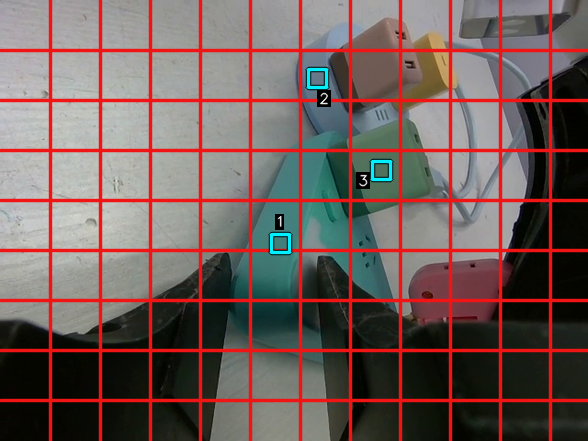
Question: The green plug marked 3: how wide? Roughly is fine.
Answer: Around 48 millimeters.

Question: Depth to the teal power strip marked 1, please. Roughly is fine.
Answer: Around 152 millimeters.

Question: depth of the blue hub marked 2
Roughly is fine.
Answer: Around 239 millimeters.

